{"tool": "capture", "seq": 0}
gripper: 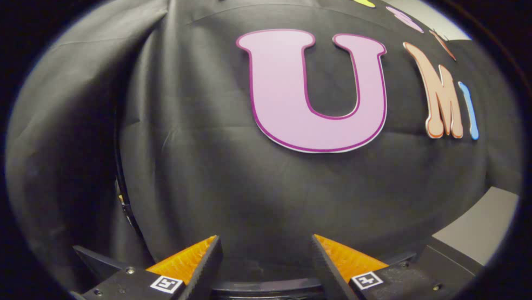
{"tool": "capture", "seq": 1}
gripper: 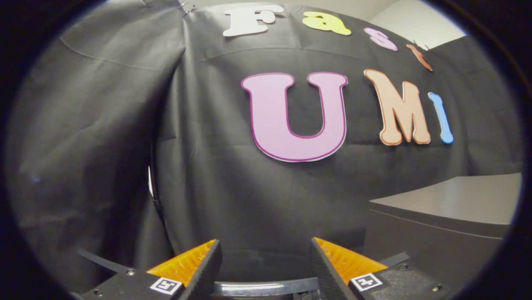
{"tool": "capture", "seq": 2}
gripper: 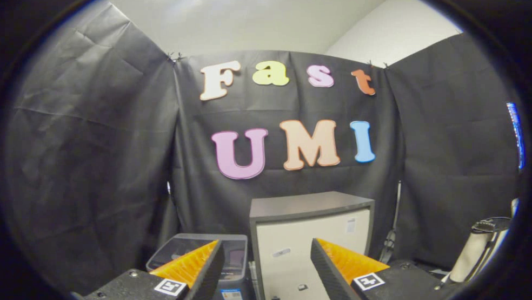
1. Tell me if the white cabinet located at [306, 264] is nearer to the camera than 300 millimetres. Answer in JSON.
{"value": false}
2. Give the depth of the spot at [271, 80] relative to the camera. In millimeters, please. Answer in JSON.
{"value_mm": 1019}
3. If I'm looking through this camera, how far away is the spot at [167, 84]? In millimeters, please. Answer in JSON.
{"value_mm": 941}
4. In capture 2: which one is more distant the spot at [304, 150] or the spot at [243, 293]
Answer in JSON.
{"value": "spot at [304, 150]"}
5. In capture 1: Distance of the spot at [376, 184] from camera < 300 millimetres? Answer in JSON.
{"value": false}
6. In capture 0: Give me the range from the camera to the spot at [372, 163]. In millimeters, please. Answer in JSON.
{"value_mm": 308}
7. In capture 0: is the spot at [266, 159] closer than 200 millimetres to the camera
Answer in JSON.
{"value": false}
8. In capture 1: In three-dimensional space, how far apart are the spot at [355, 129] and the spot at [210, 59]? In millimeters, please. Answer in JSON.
{"value_mm": 523}
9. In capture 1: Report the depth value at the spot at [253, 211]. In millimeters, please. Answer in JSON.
{"value_mm": 448}
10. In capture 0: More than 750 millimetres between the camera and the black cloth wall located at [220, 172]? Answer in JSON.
{"value": false}
